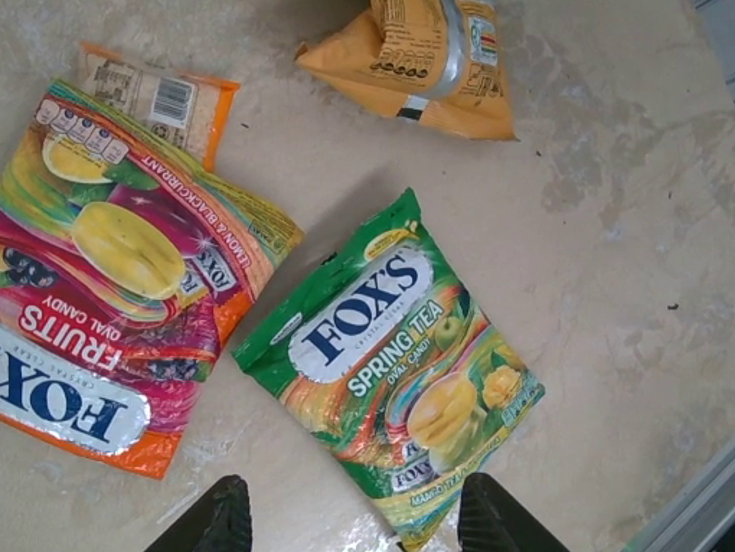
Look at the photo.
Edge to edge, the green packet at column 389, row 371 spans 15 cm.
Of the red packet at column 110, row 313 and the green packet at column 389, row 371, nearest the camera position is the red packet.
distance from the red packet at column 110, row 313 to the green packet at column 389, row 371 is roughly 14 cm
